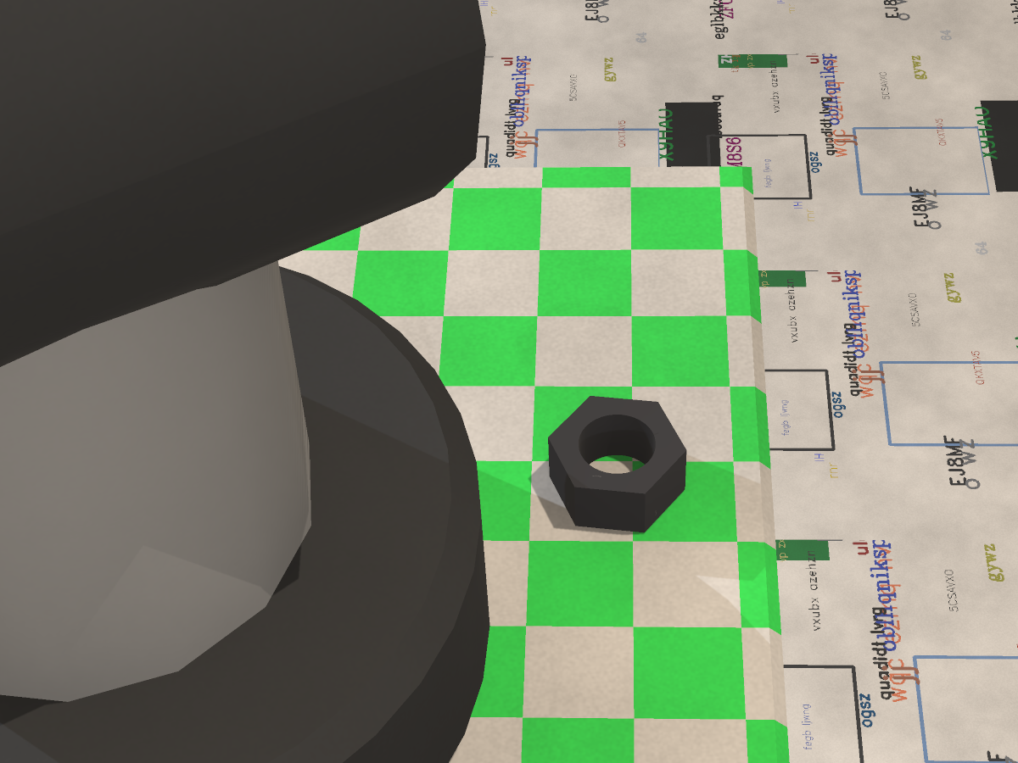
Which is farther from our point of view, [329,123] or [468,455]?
[468,455]

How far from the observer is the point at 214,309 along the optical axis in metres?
0.240

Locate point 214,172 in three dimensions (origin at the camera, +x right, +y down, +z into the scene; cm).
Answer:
(-2.9, -2.1, 20.6)

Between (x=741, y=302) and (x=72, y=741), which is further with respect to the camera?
(x=741, y=302)

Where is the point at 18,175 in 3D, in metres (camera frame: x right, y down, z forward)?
(-0.046, -0.019, 0.194)

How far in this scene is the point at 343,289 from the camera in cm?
36.8

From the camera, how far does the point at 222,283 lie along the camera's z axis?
9.45 inches

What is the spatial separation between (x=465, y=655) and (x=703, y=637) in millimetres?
43

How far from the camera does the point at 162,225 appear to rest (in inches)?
8.22

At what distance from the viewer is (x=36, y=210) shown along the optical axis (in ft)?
0.647

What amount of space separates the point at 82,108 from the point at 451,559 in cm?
10.9

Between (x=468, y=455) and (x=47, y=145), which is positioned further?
(x=468, y=455)

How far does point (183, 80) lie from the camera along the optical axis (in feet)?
0.650

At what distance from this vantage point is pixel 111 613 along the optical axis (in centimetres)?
26.0

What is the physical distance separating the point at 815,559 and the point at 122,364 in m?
0.914

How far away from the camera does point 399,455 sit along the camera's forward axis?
0.296 metres
